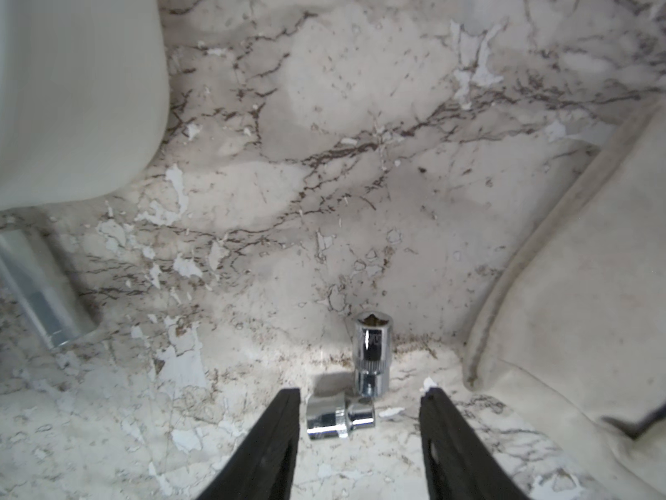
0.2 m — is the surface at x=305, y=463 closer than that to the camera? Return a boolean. True
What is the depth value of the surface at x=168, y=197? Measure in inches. Roughly 4.9 in
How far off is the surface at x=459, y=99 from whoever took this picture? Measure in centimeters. Roughly 10.7 cm
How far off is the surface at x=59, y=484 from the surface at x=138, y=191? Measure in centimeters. Roughly 15.1 cm
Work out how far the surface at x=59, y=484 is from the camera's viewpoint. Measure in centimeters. Roughly 15.6 cm
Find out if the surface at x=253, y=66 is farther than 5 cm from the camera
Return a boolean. True
